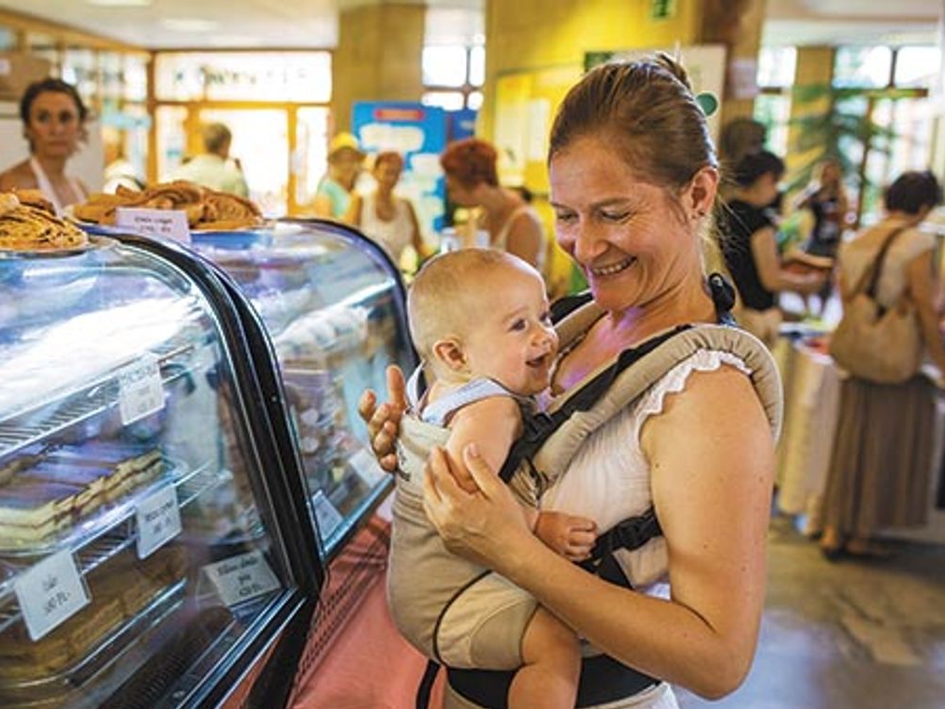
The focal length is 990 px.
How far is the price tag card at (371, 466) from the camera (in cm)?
257.0
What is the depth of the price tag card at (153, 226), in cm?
226.0
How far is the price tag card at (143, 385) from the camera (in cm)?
173.6
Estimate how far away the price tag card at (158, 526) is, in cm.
175.2
